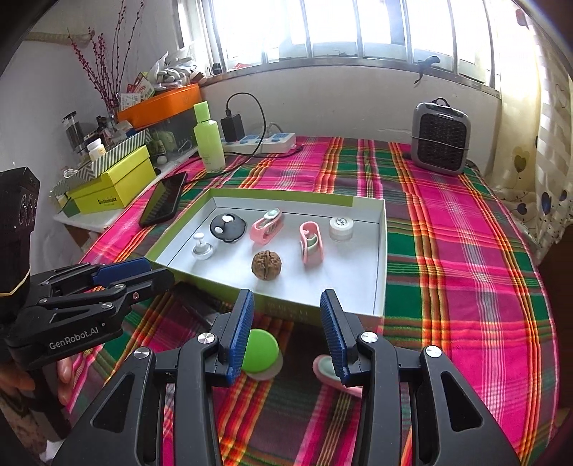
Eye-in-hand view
From the viewpoint of this photo, pixel (274,309) is 17.3cm away.
Pixel (114,213) is more remote from the camera than pixel (138,264) by 23.5cm.
Between pixel (396,321) and pixel (154,193), the one closer to the camera is pixel (396,321).
Measured from the camera, pixel (102,186) is 36.7cm away.
Looking through the camera, pixel (363,356) is about 7.2cm away.
